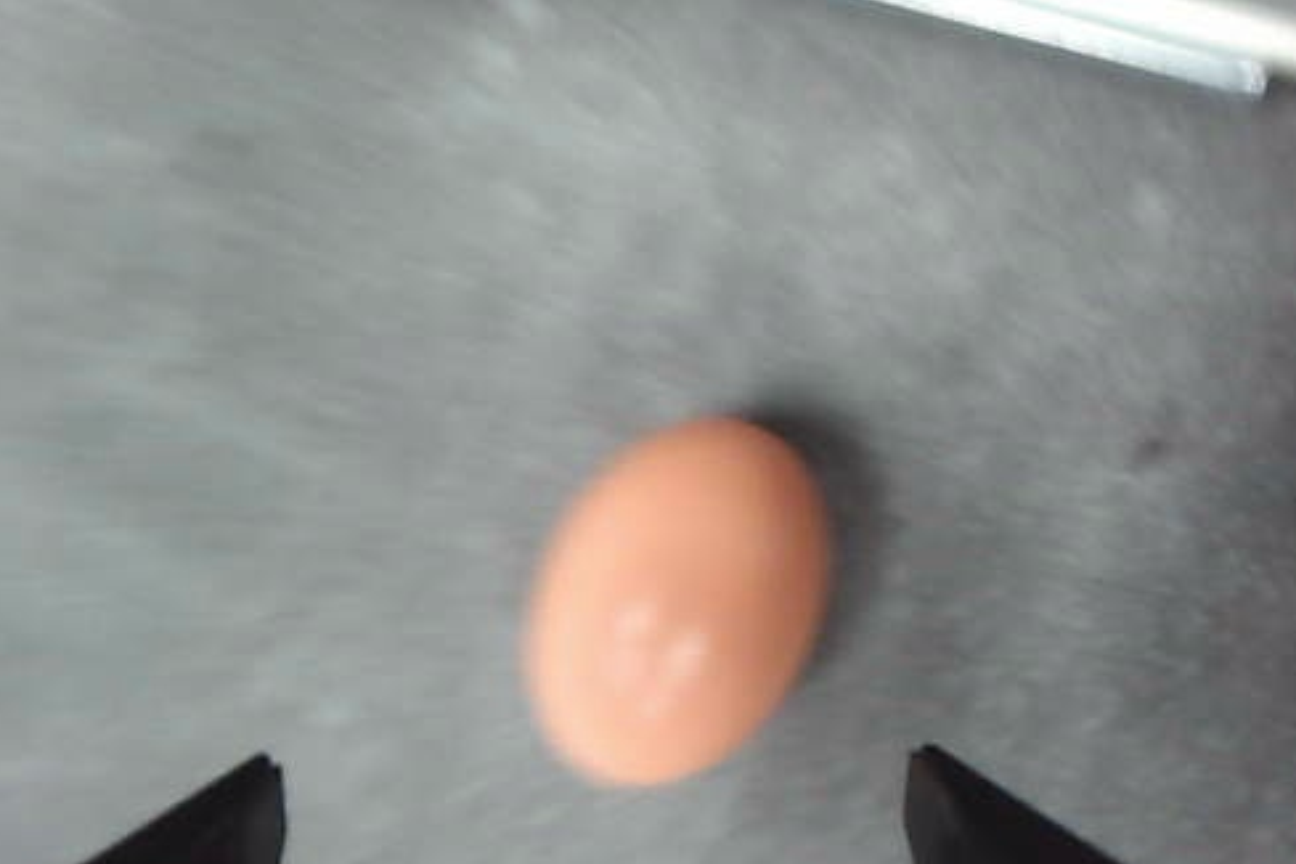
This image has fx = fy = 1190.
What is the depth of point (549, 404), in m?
0.224
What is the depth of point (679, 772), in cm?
18.0
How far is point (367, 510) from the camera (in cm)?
23.0
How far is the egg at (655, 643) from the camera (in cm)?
18.4
